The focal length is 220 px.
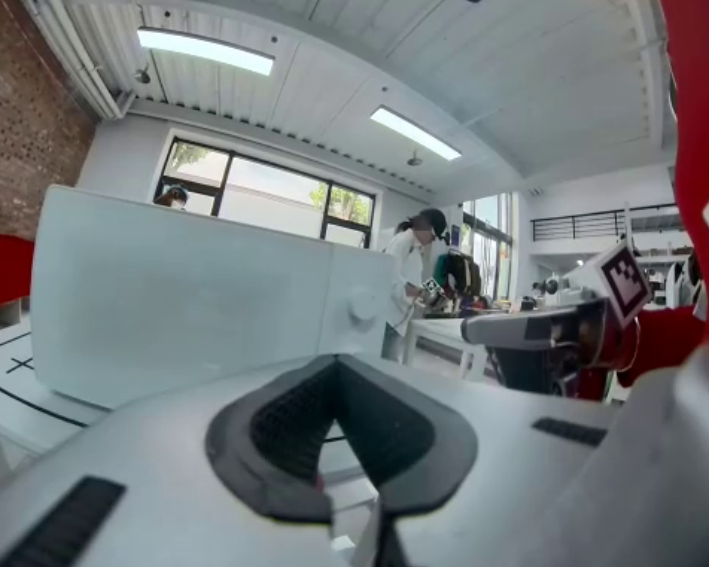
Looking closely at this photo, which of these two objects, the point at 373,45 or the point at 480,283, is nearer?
the point at 373,45

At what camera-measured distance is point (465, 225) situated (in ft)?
17.703

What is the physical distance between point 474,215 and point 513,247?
1675mm

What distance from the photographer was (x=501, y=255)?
590.7cm

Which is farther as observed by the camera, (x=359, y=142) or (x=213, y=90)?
(x=359, y=142)

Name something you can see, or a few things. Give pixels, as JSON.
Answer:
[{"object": "microwave", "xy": [182, 308]}]

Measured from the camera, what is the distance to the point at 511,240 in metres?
5.955

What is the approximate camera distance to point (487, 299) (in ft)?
12.986

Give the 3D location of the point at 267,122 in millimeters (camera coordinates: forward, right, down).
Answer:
(2406, -1152, -2148)

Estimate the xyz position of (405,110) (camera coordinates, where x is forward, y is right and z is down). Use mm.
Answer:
(2045, 618, -1891)

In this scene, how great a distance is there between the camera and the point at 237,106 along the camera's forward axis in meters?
2.045

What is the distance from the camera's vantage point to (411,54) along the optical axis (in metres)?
1.293

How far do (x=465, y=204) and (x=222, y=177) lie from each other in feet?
18.150

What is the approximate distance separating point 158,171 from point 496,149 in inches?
171.28

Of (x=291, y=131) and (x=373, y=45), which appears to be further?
(x=291, y=131)

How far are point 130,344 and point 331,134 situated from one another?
325.1 cm

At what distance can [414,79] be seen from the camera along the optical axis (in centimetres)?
152.0

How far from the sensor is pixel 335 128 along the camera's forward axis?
251.9cm
